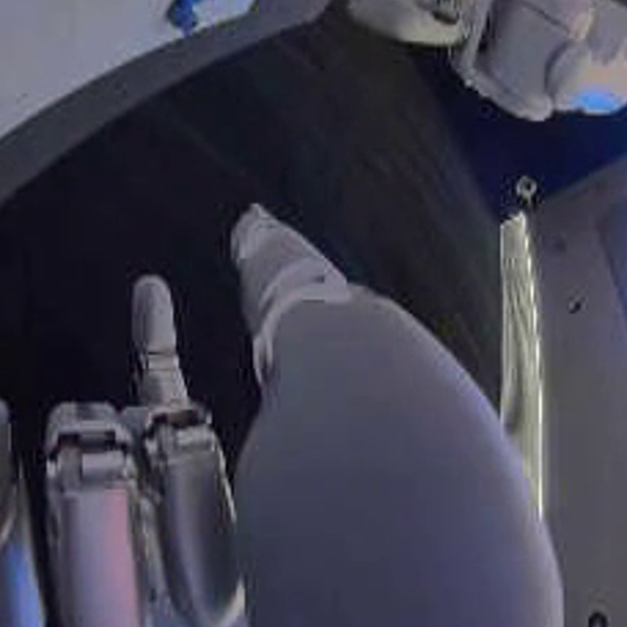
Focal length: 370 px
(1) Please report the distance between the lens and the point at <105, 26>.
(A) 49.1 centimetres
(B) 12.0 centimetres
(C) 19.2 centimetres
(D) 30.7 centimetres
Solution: (C)
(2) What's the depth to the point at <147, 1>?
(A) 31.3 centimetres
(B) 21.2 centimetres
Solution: (B)
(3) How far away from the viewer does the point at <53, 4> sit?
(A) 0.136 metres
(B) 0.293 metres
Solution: (A)
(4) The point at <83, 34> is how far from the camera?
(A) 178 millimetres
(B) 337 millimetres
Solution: (A)
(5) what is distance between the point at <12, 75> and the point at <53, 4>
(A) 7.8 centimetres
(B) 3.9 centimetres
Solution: (B)
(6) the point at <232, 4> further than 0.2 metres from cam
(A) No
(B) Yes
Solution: (B)
